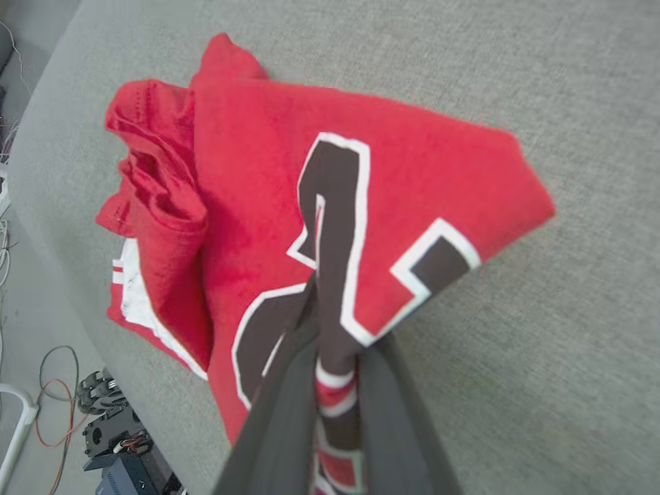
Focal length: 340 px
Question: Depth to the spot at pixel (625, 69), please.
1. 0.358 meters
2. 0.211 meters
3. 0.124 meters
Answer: 3

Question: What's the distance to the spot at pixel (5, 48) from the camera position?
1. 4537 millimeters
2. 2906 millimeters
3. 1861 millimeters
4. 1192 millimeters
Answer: 3

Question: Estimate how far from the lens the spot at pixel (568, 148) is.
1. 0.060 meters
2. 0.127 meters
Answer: 2

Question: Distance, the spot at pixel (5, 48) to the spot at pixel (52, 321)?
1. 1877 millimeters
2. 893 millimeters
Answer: 1

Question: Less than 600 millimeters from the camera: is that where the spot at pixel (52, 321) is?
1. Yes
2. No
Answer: 2

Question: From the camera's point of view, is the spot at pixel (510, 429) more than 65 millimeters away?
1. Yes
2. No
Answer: 1

